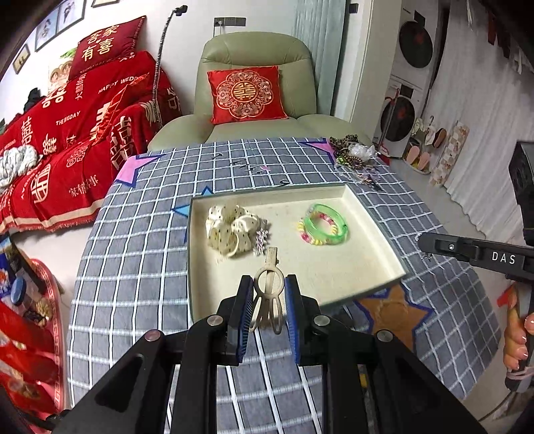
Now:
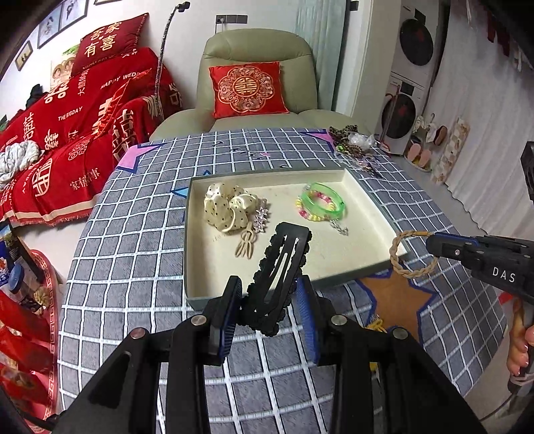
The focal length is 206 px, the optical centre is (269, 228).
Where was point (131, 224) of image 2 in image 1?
[133, 244]
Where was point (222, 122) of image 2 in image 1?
[221, 129]
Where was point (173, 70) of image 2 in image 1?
[170, 74]
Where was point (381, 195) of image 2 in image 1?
[381, 210]
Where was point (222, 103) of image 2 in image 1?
[220, 109]
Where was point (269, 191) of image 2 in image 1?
[269, 210]
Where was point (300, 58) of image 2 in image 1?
[299, 62]
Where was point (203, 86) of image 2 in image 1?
[201, 91]
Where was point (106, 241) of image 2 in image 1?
[109, 262]
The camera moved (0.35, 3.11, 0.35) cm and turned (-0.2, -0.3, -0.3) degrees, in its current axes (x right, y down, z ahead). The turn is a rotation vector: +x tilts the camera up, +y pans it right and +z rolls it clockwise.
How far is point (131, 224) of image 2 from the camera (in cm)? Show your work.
Same point in image 1: (133, 244)
Lens distortion: too large to triangulate
Estimated depth ≈ 28.5 cm
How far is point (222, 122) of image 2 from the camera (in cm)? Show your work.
Same point in image 1: (221, 129)
Lens distortion: too large to triangulate
Estimated depth ≈ 91.9 cm
